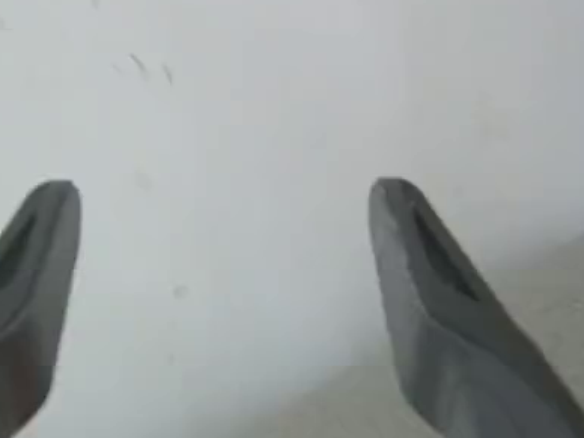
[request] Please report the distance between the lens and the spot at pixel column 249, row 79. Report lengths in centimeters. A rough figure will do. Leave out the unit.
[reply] 48
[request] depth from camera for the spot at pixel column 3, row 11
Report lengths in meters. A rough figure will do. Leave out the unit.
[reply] 0.38
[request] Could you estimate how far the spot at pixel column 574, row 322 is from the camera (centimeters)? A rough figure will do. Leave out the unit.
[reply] 50
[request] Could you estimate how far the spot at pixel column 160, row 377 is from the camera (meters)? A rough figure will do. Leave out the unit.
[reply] 0.53
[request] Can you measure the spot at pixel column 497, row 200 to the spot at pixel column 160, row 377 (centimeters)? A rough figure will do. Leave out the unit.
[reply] 33
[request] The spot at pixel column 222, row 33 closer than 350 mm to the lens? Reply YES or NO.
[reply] NO.
